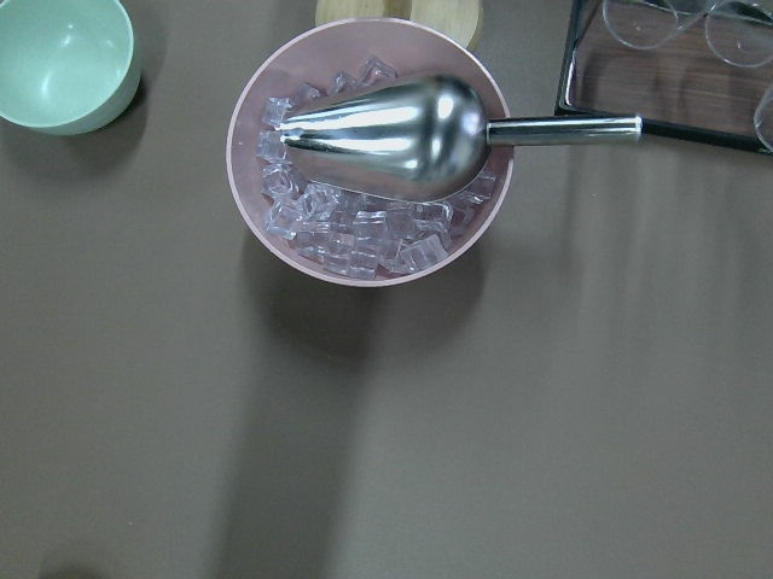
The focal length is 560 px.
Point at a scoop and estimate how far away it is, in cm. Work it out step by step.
Position in the image: (408, 139)
Opposite edges: (448, 76), (473, 180)
Apparent size = sqrt((473 - 448)^2 + (180 - 76)^2) = 107 px
Real size: about 7.0 cm
Distance = focal length * real size / apparent size = 560 * 7.0 / 107 = 36.6 cm
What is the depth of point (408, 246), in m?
0.406
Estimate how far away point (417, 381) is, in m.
0.445
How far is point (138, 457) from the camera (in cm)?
44.1
